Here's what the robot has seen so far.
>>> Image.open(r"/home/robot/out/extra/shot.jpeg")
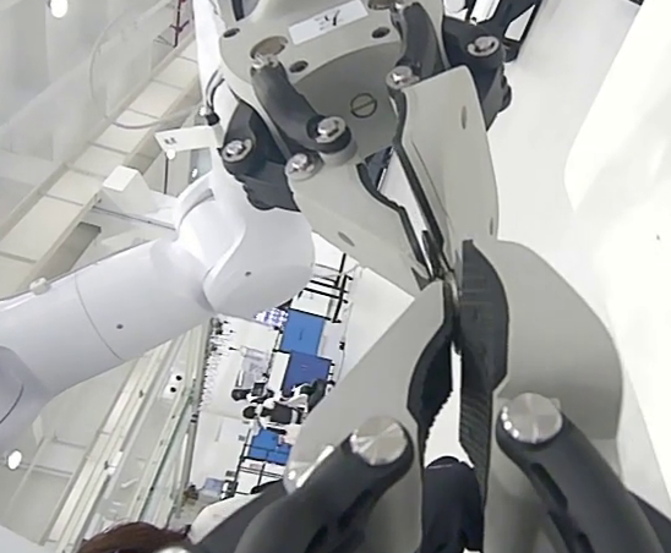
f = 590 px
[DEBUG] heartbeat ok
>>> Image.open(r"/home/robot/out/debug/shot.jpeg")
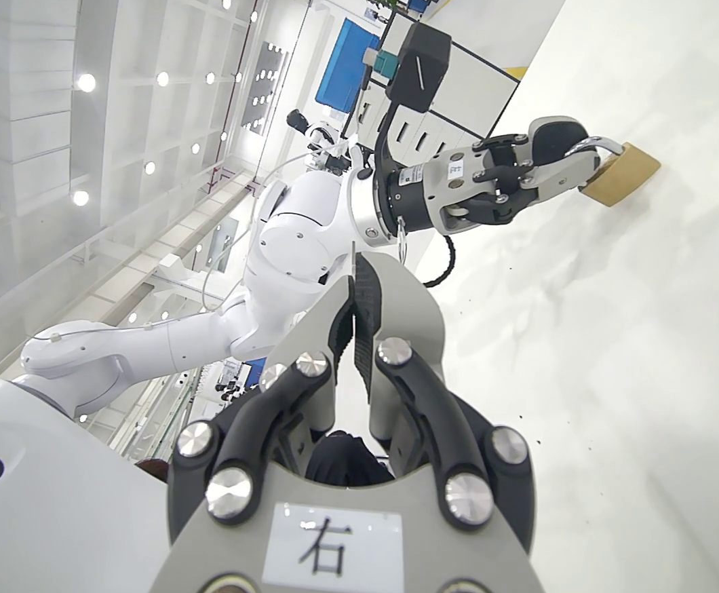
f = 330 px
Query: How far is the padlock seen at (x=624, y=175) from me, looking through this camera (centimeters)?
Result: 23
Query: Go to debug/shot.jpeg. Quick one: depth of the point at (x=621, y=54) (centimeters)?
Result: 28
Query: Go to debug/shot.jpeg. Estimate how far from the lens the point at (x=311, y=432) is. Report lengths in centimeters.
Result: 9
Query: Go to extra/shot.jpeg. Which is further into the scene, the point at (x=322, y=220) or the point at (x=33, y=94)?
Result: point at (x=33, y=94)
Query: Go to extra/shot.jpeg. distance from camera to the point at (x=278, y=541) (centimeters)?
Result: 7
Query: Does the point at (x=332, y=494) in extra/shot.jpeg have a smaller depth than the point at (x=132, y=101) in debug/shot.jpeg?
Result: yes
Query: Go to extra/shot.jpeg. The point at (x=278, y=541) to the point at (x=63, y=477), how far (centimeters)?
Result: 572
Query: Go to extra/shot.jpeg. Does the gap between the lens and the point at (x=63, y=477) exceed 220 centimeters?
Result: yes
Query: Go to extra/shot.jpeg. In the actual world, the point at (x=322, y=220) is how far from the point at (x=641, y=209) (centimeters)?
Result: 30
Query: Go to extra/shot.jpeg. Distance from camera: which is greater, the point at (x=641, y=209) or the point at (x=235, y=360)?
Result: point at (x=235, y=360)
